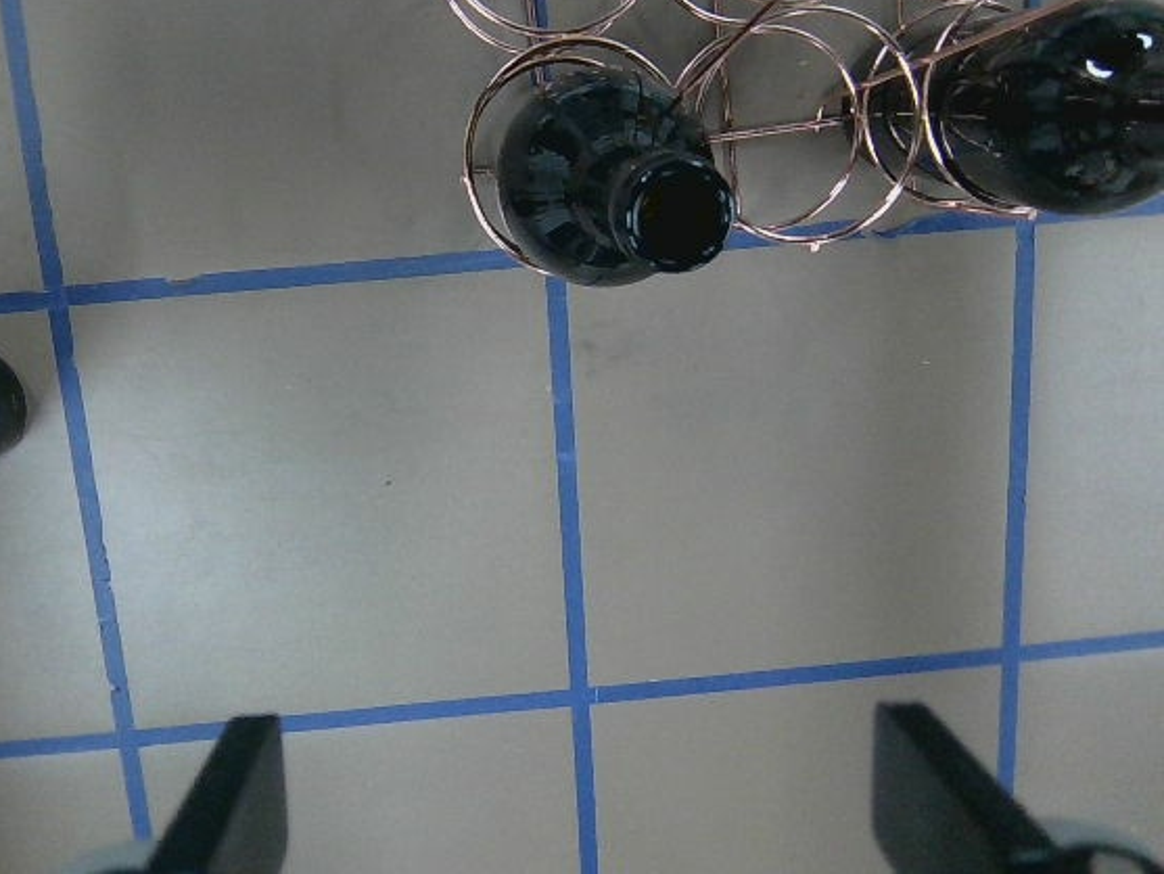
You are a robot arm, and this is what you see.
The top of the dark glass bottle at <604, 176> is 25.5 cm above the table.
